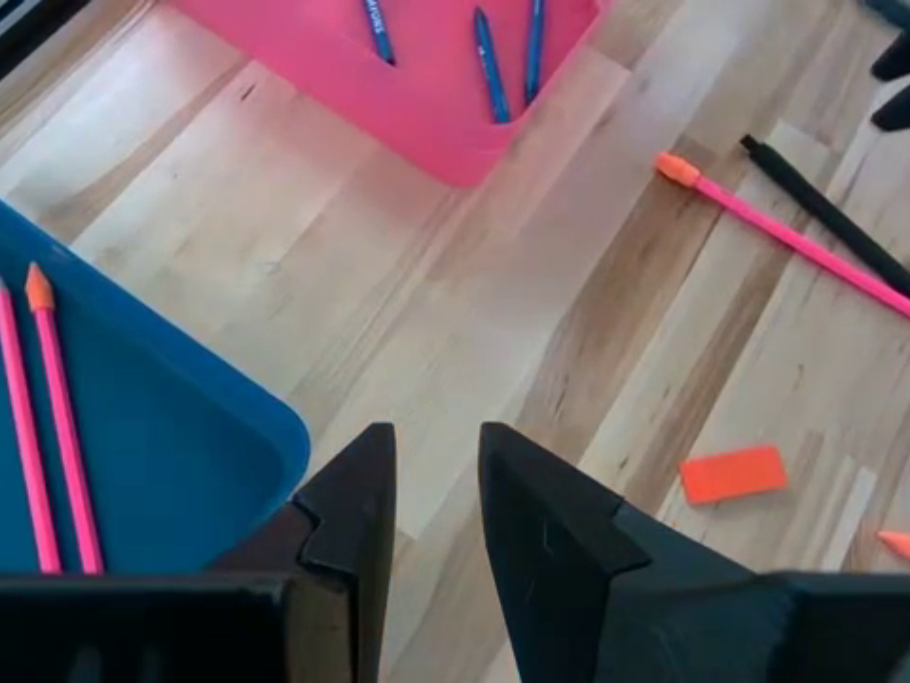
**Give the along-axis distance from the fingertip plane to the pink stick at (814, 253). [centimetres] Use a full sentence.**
Along where the gripper points, the separation between its tips and the pink stick at (814, 253) is 24.1 centimetres.

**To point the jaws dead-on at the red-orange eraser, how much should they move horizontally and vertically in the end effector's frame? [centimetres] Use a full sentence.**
Pointing the fingers straight at the red-orange eraser calls for a shift of 16.4 centimetres to the right and 10.7 centimetres down.

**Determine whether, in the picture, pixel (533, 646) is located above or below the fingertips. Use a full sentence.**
In the picture, pixel (533, 646) is below the fingertips.

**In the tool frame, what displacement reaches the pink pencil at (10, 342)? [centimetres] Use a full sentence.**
In the gripper's frame, the offset from the fingertips to the pink pencil at (10, 342) is 19.0 centimetres to the left, 4.0 centimetres down and 17.3 centimetres forward.

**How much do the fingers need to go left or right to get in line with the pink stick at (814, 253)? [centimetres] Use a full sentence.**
Centering the tool tip on the pink stick at (814, 253) calls for a sideways translation of 22.5 centimetres to the right.

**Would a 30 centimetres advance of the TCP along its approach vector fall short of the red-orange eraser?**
no

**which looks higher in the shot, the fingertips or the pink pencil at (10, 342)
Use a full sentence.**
The pink pencil at (10, 342) is higher in the shot.

